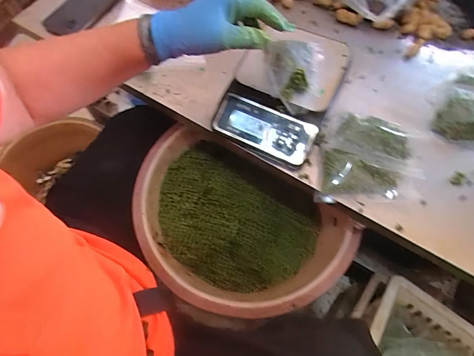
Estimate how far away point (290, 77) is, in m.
0.437
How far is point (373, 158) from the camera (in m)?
0.430
